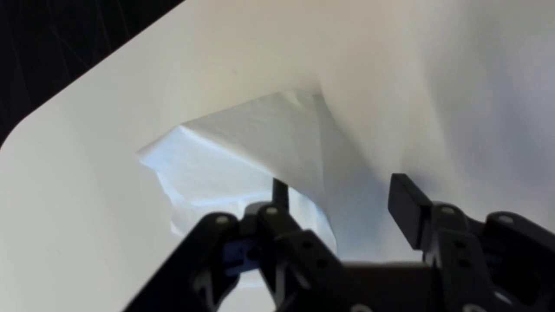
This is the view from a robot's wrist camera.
Of the white tabletop at pixel [87, 186] and the point at [177, 66], the one in front from the camera's view is the point at [177, 66].
The distance from the napkin at pixel [260, 134] to the point at [30, 130] is 26.3 cm.
The point at [302, 277] sits 8.4 cm from the camera.
From the viewpoint of this photo, the napkin at pixel [260, 134] is 18.0 cm away.
By my estimate, the point at [30, 130] is 30.7 cm from the camera.
